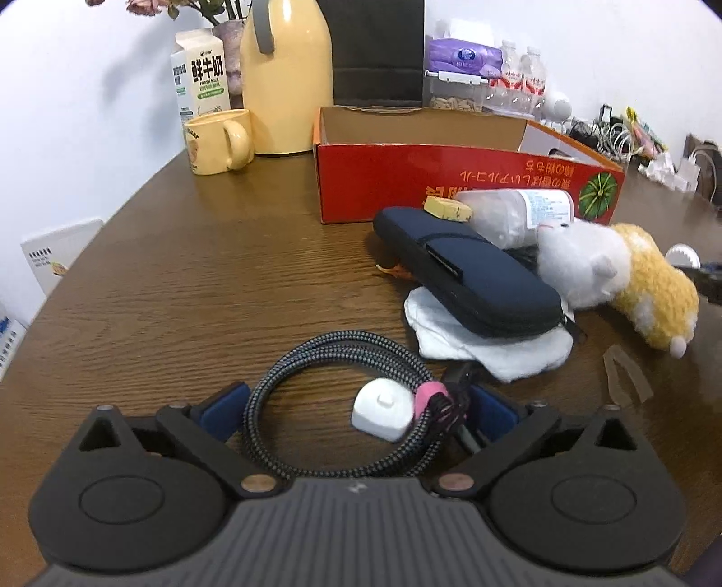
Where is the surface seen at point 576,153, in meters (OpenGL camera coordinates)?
(0.280, 0.192, -0.339)

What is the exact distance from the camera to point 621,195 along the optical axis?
403mm

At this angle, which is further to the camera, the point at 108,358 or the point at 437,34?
the point at 437,34

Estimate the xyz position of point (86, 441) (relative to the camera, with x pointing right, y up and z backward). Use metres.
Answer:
(-0.074, -0.038, -0.063)

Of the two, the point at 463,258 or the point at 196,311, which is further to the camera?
the point at 196,311

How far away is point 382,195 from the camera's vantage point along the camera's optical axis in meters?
0.27

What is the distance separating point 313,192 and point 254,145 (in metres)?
0.19

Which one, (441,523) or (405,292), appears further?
(405,292)

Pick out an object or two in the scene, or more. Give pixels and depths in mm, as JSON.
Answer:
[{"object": "milk carton", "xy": [199, 72], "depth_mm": 406}]

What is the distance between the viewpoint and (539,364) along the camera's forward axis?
0.15 metres

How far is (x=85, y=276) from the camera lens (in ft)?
0.79

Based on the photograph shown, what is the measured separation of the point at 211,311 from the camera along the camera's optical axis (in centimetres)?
20.4

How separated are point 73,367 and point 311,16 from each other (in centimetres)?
49.5

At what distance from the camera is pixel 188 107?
1.453 ft

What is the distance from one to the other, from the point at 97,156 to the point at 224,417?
0.88m

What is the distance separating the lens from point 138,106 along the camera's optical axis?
21.70 inches

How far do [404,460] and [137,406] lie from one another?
0.14 metres

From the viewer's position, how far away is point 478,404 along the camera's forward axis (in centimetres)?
12.3
